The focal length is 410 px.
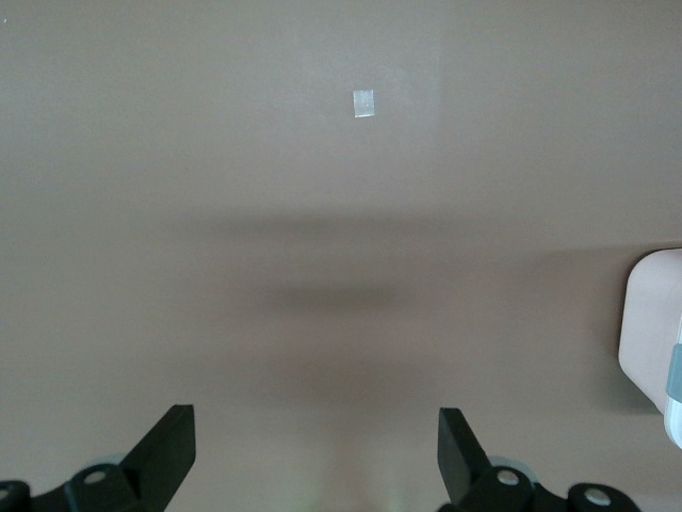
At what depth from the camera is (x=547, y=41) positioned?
475 millimetres

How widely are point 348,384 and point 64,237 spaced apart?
0.44m

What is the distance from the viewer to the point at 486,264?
1.814 ft

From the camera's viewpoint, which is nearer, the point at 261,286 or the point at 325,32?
the point at 325,32

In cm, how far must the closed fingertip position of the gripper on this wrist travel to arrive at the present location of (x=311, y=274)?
39.5

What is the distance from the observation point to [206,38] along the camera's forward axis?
0.47 metres

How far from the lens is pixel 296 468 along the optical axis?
646 millimetres

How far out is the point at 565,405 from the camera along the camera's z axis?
61.2 centimetres

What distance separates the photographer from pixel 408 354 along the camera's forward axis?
58.8cm

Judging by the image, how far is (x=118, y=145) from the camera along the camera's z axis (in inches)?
20.00

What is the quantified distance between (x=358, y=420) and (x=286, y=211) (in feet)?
1.09

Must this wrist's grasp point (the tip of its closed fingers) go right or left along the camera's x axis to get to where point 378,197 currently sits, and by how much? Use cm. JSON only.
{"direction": "right", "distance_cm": 5.4}

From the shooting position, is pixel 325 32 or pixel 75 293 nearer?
pixel 325 32

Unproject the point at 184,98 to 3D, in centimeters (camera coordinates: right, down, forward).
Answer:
(-19.1, -19.4, 49.1)

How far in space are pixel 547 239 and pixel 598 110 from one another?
0.543 feet

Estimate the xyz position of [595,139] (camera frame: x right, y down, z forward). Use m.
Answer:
(0.310, -0.150, 0.506)

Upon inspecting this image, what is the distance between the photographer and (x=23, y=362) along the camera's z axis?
0.59 meters

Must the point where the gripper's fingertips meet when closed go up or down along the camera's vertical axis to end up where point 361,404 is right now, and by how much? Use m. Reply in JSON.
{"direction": "down", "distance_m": 0.152}

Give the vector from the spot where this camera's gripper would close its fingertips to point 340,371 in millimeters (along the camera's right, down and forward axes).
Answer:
(5, 98, 433)

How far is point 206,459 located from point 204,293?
0.28 m

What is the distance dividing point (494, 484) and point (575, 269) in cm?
52.0

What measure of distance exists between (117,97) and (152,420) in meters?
0.46

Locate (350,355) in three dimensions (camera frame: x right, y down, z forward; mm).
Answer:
(8, 135, 589)

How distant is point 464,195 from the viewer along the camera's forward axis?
1.730 ft
